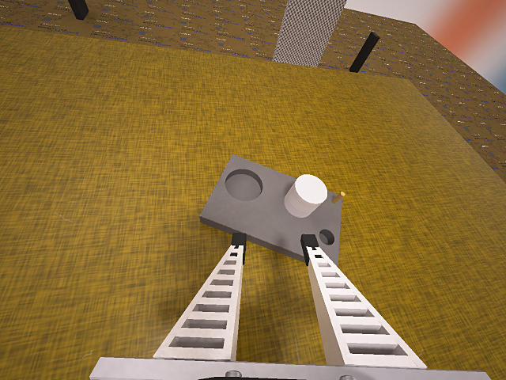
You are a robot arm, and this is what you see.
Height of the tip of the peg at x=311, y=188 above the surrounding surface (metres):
0.032 meters
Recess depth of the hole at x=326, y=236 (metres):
0.013 meters
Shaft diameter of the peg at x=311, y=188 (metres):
0.032 meters
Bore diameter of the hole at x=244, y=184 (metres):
0.041 meters
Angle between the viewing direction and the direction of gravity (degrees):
33°
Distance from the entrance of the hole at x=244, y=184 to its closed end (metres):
0.010 meters
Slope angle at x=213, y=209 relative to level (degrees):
0°
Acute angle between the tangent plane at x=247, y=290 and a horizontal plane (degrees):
0°
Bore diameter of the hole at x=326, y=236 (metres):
0.017 meters
